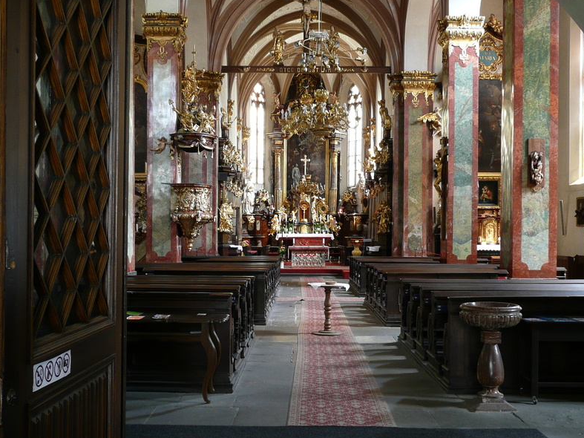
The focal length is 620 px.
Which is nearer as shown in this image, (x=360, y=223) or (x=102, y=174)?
(x=102, y=174)

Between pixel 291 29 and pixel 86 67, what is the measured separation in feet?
74.0

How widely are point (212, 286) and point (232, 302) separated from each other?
1.73 feet

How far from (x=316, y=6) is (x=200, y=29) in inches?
274

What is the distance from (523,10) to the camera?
809 centimetres

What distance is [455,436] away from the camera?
14.3ft

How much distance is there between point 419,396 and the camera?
17.9 feet

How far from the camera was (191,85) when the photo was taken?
12.1 meters

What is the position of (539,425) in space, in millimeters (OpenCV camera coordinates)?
(1876, 1564, 4645)

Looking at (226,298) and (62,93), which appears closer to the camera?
(62,93)

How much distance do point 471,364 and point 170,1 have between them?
8891 millimetres

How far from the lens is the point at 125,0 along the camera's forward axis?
301 centimetres

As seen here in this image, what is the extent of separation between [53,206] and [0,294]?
511mm

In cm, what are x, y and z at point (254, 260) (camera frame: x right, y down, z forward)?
(-78, 88, 1303)

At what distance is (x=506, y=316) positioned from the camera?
5.02m

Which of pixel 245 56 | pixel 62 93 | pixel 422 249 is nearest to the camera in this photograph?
pixel 62 93

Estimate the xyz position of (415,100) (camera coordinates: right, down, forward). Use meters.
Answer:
(3.24, -3.09, 16.13)

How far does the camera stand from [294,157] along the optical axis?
1285 inches

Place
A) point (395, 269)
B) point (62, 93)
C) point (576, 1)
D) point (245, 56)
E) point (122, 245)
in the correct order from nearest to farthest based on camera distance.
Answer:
point (62, 93) → point (122, 245) → point (576, 1) → point (395, 269) → point (245, 56)

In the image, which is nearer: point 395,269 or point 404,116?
point 395,269

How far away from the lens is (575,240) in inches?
612

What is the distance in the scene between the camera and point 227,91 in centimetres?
2158

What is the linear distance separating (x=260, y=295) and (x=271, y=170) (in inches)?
914
